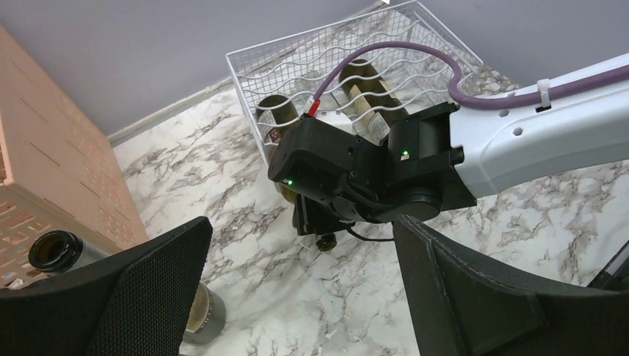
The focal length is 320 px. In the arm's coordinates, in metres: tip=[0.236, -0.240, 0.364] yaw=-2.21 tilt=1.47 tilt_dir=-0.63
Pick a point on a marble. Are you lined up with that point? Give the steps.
Marble: at (315, 303)
Spot straight below the gripper: (319, 338)
Gap right in the picture ~ -0.005 m
Gap up in the picture ~ 0.046 m
Picture right, in the arm's axes = (cos(yaw), sin(yaw)) = (cos(-2.21), sin(-2.21)) = (-0.597, -0.803)
Picture up, in the arm's axes = (-sin(yaw), cos(yaw)) = (0.803, -0.597)
Move = gap right * picture right + gap up * picture up = -0.005 * (-0.597, -0.803) + 0.046 * (0.803, -0.597) = (0.040, -0.023) m
Goal = tip + move = (0.236, -0.240) + (0.040, -0.023) = (0.276, -0.263) m
Distance to move = sqrt(0.040**2 + (-0.023)**2) = 0.046 m
Lined up (within 0.02 m)? 0.046 >= 0.02, so no
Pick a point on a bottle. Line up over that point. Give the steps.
Bottle: at (380, 119)
Spot straight below the gripper: (319, 338)
Gap right in the picture ~ 0.109 m
Gap up in the picture ~ 0.325 m
Picture right, in the arm's axes = (cos(yaw), sin(yaw)) = (cos(-2.21), sin(-2.21)) = (-0.597, -0.803)
Picture up, in the arm's axes = (-sin(yaw), cos(yaw)) = (0.803, -0.597)
Move = gap right * picture right + gap up * picture up = 0.109 * (-0.597, -0.803) + 0.325 * (0.803, -0.597) = (0.196, -0.282) m
Goal = tip + move = (0.236, -0.240) + (0.196, -0.282) = (0.432, -0.522) m
Distance to move = sqrt(0.196**2 + (-0.282)**2) = 0.343 m
Lined up before the move (within 0.02 m)? 0.343 >= 0.02, so no
